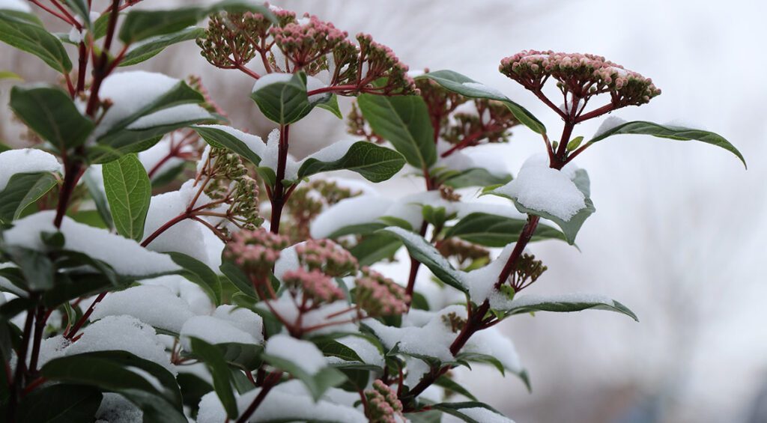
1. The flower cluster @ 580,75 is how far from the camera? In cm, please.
39.2cm
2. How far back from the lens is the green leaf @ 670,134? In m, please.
0.403m
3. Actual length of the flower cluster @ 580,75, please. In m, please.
0.062m
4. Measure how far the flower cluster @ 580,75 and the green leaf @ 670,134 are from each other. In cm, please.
4.5cm
